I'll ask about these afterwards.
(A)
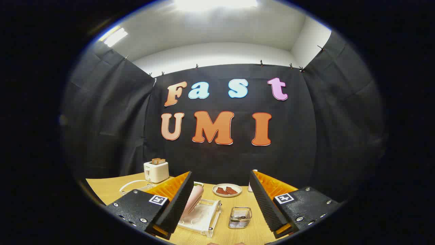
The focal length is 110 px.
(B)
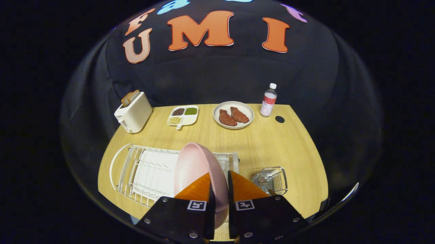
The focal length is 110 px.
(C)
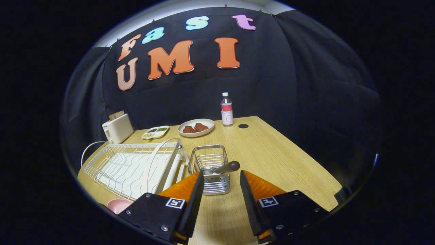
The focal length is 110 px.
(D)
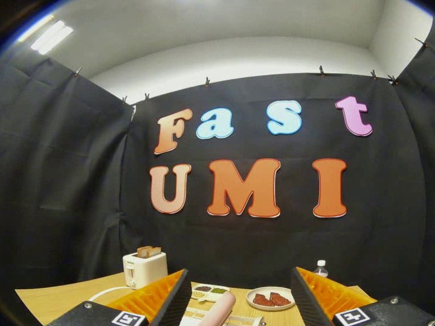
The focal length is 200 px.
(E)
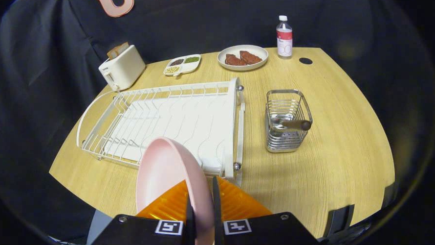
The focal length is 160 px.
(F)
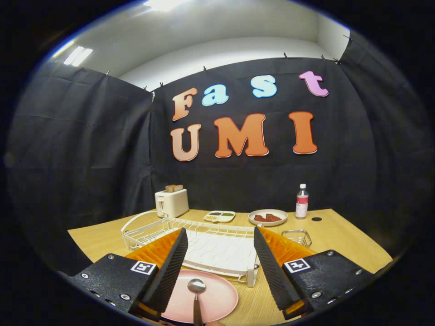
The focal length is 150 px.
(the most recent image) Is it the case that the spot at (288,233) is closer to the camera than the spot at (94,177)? Yes
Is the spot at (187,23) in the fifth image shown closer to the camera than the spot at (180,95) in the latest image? Yes
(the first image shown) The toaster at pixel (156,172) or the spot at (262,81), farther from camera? The spot at (262,81)
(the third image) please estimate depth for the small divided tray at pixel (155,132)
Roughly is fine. ~53 cm
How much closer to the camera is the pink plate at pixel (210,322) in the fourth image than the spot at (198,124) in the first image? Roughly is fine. 73 cm
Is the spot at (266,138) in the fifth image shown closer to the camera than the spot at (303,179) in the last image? Yes
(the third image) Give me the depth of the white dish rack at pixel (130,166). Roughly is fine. ~27 cm
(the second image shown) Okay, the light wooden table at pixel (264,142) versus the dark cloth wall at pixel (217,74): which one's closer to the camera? The light wooden table
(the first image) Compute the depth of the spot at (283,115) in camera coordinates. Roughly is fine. ~82 cm
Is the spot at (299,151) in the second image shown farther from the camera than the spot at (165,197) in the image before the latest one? Yes
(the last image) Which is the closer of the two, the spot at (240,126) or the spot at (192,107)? The spot at (240,126)
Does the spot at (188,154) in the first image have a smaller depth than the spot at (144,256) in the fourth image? No
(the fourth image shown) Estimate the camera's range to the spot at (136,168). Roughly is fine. ~118 cm
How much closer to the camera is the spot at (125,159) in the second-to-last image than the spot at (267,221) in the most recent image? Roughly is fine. 22 cm
